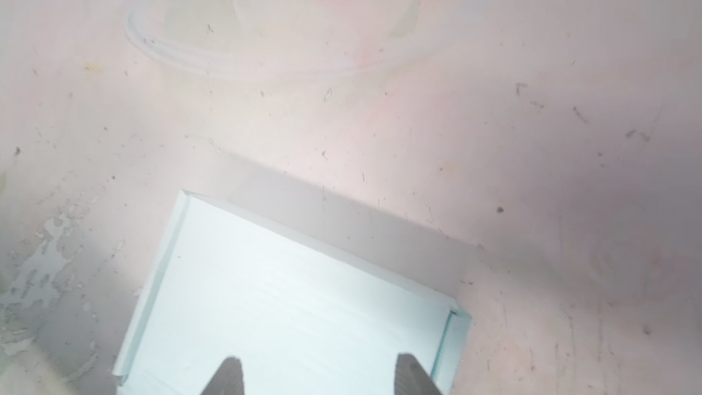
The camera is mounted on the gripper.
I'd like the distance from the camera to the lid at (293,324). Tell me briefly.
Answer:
Depth: 16.4 cm.
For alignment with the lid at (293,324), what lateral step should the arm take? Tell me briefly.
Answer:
0.8 cm left, roughly.
